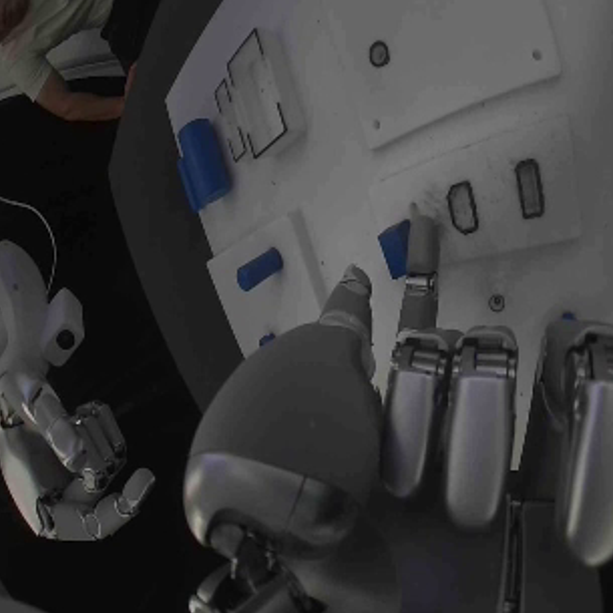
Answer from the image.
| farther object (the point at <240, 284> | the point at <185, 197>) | the point at <185, 197> |
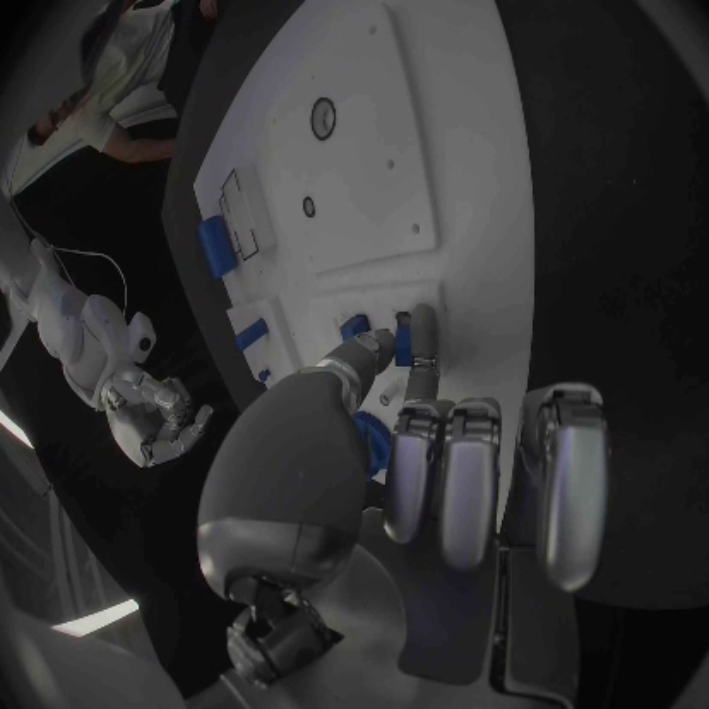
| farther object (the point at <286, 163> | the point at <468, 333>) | the point at <286, 163> |
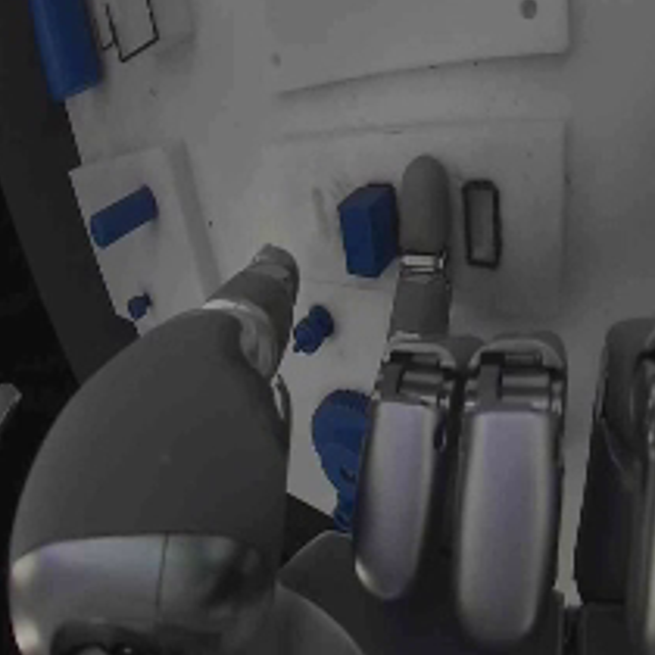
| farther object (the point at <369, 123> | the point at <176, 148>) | the point at <176, 148> |
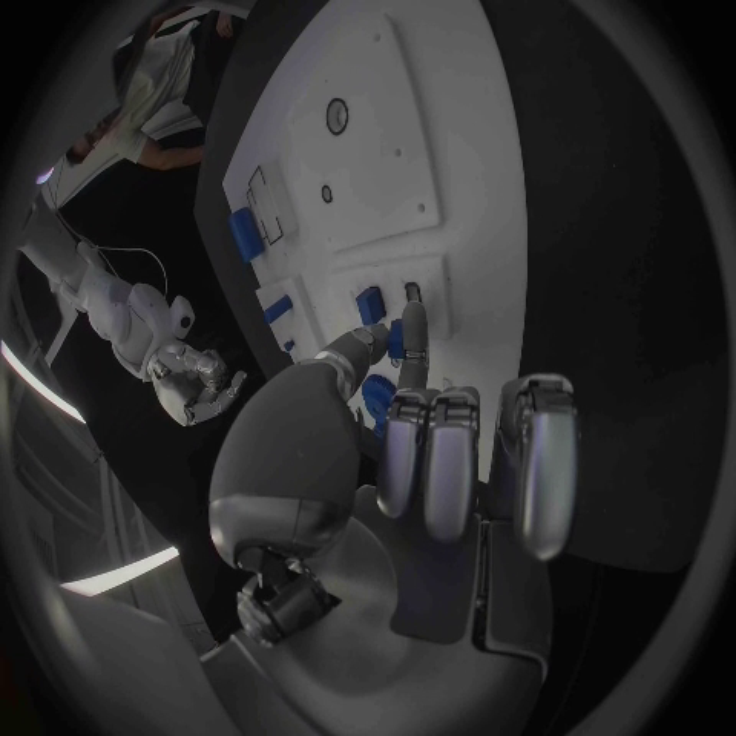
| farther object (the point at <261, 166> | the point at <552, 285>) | the point at <261, 166> |
